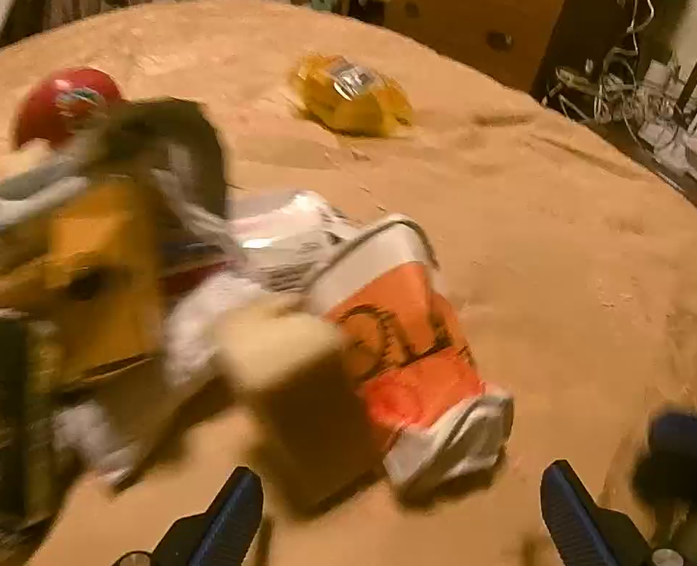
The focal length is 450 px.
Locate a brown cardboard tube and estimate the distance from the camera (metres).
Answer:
(306, 390), 0.101 metres

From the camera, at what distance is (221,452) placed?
12.8 centimetres

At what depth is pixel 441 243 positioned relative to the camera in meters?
0.222

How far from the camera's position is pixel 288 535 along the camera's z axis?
0.359 ft

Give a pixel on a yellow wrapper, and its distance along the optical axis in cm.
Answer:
(353,93), 28.3 cm

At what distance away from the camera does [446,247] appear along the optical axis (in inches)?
8.67

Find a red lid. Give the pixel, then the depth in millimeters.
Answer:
[65,102], 208 millimeters

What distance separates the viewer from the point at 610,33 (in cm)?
94.5

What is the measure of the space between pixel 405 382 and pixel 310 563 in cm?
5.8

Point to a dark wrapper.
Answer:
(1, 427)

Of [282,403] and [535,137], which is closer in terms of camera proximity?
[282,403]

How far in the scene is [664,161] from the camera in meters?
0.826

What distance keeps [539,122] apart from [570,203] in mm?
167

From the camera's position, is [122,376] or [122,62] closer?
[122,376]

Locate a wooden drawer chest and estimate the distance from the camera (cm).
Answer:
[488,4], 113.8 cm

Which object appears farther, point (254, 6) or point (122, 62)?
point (254, 6)

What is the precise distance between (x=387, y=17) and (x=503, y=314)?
176.9 centimetres

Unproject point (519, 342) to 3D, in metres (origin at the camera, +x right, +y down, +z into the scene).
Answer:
(0.072, 0.024, 0.177)

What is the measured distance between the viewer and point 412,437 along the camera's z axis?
114 millimetres

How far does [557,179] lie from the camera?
307 millimetres

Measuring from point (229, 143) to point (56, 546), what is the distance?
0.836 feet

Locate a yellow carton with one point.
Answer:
(103,273)

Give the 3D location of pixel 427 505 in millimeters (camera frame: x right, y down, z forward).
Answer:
(23, 66, 119)
